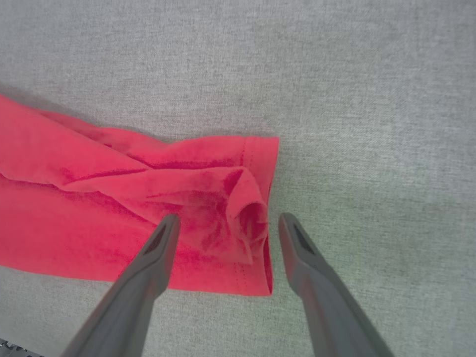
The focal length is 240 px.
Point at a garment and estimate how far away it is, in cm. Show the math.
Position in the image: (54, 208)
Edges: (72, 277), (99, 127)
Apparent span = √((99 − 72)² + (277 − 127)²) = 152 px
Real span ≈ 10.7 cm
Depth = focal length × real span ÷ apparent span = 240 × 10.7 ÷ 152 = 16.9 cm
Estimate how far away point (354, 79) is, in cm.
13.7
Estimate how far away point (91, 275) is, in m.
0.166
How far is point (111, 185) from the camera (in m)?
0.143
